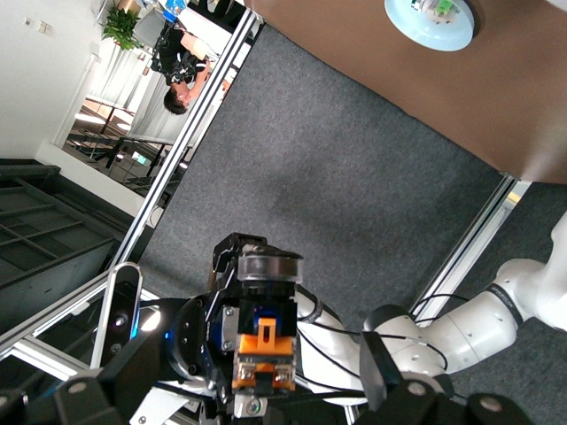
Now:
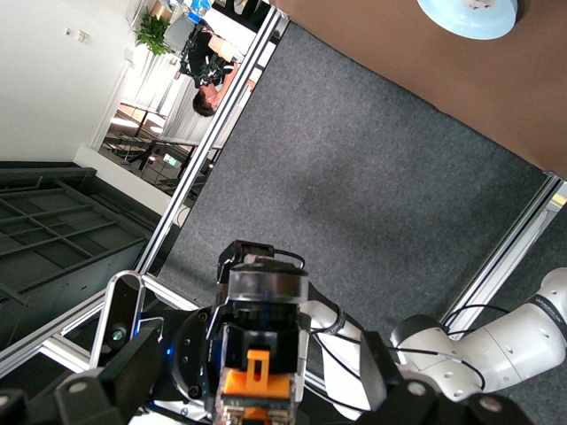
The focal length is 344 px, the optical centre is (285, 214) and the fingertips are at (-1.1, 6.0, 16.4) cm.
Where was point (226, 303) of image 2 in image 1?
[226, 287]
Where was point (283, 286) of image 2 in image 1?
[284, 267]
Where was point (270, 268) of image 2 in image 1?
[272, 253]
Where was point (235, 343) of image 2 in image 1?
[246, 314]
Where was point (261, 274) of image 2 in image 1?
[266, 258]
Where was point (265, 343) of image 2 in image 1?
[271, 313]
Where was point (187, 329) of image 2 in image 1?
[185, 314]
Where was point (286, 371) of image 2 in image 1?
[289, 334]
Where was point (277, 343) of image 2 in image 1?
[282, 313]
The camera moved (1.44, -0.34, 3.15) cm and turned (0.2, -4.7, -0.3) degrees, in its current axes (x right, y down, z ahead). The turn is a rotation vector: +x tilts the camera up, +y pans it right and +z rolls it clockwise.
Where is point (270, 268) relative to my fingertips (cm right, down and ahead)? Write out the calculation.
Match in image 1: (272, 253)
Lens distortion: small
With the camera's turn undone = (272, 253) rotated by (-0.2, 4.7, 0.3) degrees = (300, 254)
Shift in x = 300 − 270 = 30 px
Pixels from centre = 300 − 285 = 15 px
Depth = (focal length × move right − pixels from centre × move ahead) ÷ shift = (344 × 1.44 − 15 × 3.15) ÷ 30 = (495.36 − 47.25) ÷ 30 = 448.11 ÷ 30 = 14.9 cm
Right of the camera = (x − centre x) × depth ÷ focal length = (270 − 285) × 14.9 ÷ 344 = -0.6 cm
Down from the camera = (y − centre y) × depth ÷ focal length = (268 − 214) × 14.9 ÷ 344 = 2.3 cm
From the fingertips = (right, down, depth) − fingertips = (-0.6, 2.3, 14.9) − (-1.1, 6.0, 16.4) = (0.5, -3.7, -1.5) cm
Would closing now pinch that exact spot? no
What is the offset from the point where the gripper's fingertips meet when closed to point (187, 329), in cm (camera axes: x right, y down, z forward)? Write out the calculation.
Match in image 1: (185, 314)
Lens distortion: small
With the camera's turn undone = (185, 314) rotated by (-0.2, 4.7, 0.3) degrees = (214, 313)
Shift in x = 214 − 187 = 27 px
Pixels from centre = 214 − 285 = -71 px
Depth = (focal length × move right − pixels from centre × move ahead) ÷ shift = (344 × 1.44 − (-71) × 3.15) ÷ 27 = (495.36 − (-223.65)) ÷ 27 = 719.01 ÷ 27 = 26.6 cm
Right of the camera ≈ -7.7 cm
Down from the camera ≈ 9.0 cm
From the fingertips = (right, down, depth) − fingertips = (-7.7, 9.0, 26.6) − (-1.1, 6.0, 16.4) = (-6.6, 3.0, 10.2) cm
Would closing now pinch that exact spot? no
